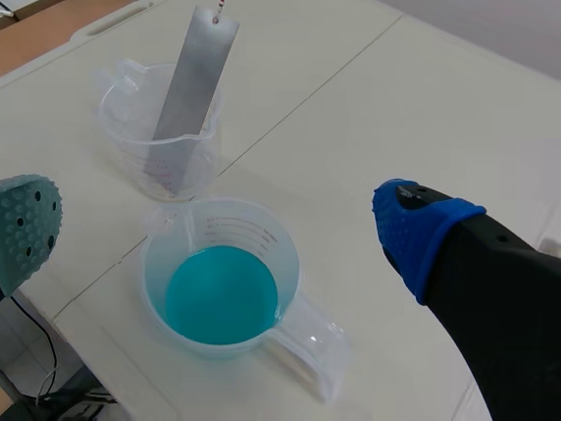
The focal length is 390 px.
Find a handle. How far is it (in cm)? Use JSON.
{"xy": [304, 332], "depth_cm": 28.6}
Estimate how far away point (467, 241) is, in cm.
7.9
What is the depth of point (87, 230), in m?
0.33
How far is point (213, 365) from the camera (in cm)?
27.2
